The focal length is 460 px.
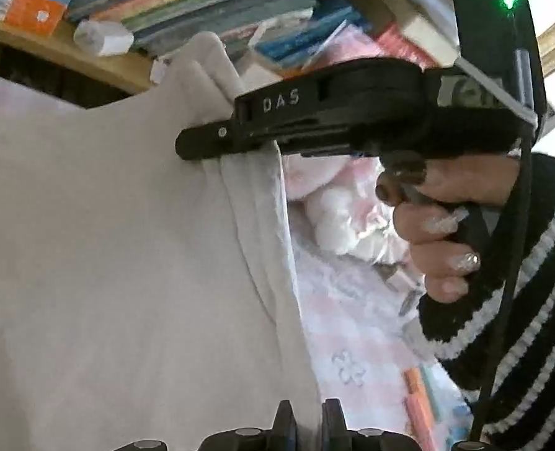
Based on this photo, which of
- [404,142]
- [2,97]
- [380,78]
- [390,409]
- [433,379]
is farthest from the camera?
[433,379]

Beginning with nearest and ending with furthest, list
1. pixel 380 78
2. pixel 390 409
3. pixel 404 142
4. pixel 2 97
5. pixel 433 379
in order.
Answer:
pixel 380 78
pixel 404 142
pixel 2 97
pixel 390 409
pixel 433 379

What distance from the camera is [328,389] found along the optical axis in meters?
0.373

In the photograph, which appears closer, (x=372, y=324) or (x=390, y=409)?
(x=390, y=409)

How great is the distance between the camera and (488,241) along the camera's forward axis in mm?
184

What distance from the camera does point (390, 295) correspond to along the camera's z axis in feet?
1.880

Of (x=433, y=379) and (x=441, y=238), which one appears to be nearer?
(x=441, y=238)

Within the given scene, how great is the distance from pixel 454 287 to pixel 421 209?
3.8cm

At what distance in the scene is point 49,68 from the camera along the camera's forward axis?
0.434 metres

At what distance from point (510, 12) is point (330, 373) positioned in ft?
1.056

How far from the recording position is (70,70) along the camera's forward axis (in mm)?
449

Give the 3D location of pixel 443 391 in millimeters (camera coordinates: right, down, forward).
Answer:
(189, 187, 475)

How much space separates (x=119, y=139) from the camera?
249 millimetres

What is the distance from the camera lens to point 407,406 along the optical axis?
431 millimetres

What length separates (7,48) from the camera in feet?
1.355

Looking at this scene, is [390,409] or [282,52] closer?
[390,409]

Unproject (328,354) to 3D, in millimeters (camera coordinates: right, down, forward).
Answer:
(47, 118, 408)

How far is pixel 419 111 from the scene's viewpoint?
0.562 ft

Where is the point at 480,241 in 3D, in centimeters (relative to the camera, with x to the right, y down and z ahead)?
(8.8, 0.5, 18.6)

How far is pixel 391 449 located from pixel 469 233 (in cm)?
12.9

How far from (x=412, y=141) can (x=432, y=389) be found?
0.371m

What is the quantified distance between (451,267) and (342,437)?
11.6 centimetres

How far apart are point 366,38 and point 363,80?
41.1cm
